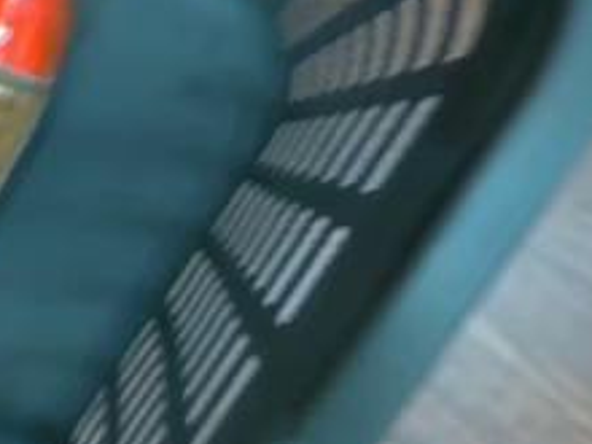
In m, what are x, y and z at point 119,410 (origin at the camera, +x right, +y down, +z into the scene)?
(-0.067, 0.071, 0.333)

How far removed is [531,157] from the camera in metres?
0.160

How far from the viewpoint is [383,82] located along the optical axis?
0.254m

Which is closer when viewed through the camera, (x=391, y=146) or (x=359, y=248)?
(x=359, y=248)

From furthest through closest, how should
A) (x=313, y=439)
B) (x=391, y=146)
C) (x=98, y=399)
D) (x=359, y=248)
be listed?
(x=98, y=399), (x=391, y=146), (x=359, y=248), (x=313, y=439)

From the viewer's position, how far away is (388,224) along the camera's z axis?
0.616 ft

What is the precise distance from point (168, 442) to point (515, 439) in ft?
0.874

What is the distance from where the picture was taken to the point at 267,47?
15.99 inches

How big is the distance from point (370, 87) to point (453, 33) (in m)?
0.059

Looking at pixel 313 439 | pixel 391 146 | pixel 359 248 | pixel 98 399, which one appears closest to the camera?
pixel 313 439

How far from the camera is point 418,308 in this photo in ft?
0.522

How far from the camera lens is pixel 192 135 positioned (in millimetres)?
405

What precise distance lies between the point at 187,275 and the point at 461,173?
0.767 ft

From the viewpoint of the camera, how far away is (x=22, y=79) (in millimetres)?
350

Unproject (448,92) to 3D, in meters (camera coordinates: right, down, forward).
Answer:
(0.034, -0.030, 0.200)

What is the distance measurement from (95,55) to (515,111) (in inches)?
10.92

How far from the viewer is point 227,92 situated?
406 millimetres

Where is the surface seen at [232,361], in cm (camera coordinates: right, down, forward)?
(-1.7, 3.6, 22.9)

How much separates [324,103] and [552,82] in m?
0.163

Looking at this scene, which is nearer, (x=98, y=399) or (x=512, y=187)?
(x=512, y=187)

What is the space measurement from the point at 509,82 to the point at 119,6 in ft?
0.887

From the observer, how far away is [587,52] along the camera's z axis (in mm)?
160
